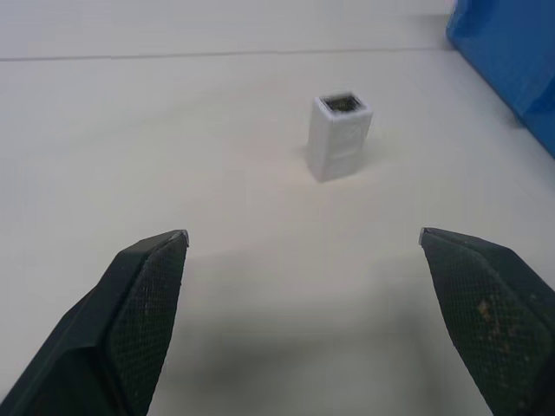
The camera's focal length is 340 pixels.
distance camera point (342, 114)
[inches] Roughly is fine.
5 inches

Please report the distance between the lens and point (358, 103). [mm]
133 millimetres

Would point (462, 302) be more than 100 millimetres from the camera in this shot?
no

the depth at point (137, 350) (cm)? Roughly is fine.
7 centimetres

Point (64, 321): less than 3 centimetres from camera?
no

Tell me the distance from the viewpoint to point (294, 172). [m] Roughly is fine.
0.15 metres

